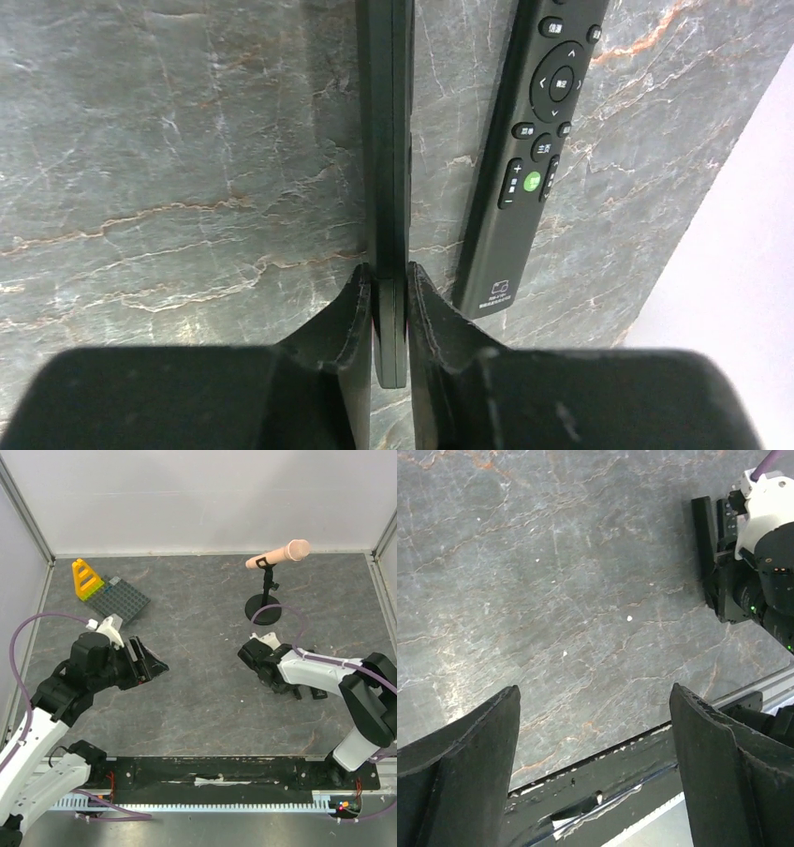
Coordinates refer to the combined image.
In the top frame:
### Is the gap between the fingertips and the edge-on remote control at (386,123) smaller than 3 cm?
nope

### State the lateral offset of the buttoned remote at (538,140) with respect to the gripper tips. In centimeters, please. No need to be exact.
right 6 cm

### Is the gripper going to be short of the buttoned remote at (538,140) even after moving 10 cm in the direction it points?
nope

